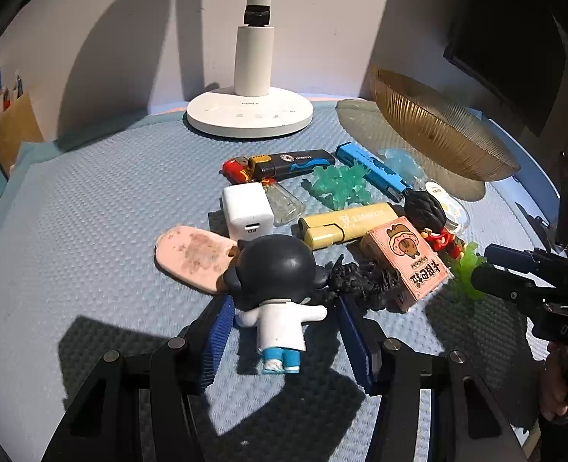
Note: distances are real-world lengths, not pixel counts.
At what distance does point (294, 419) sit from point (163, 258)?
0.373 feet

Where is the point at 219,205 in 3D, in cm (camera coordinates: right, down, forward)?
(-4.7, -1.9, 16.5)

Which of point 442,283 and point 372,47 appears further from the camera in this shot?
point 372,47

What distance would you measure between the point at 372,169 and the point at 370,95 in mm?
309

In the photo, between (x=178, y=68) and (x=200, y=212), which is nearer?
(x=200, y=212)

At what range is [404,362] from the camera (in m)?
0.062

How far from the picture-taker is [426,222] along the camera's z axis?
0.519 ft

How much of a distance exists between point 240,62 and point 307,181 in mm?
191

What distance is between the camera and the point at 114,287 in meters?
0.114

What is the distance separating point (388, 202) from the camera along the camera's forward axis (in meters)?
0.190

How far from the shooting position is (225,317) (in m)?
0.102

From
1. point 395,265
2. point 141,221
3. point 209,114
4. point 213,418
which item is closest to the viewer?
point 213,418

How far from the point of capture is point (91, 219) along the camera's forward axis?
14.1 centimetres

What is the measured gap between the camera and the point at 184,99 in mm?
307

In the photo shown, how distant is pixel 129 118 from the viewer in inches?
10.03

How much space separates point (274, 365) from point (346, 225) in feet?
0.328

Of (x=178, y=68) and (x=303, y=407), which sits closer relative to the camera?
(x=303, y=407)

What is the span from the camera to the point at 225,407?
8.7 centimetres

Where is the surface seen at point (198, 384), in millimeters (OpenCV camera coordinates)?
(-28, 51, 61)

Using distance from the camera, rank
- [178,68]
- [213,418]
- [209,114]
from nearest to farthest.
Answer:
[213,418], [209,114], [178,68]

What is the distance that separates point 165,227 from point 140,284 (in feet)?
0.145

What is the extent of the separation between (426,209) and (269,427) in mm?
180

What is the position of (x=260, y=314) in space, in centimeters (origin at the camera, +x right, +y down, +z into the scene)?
(-1.1, 3.8, 10.3)
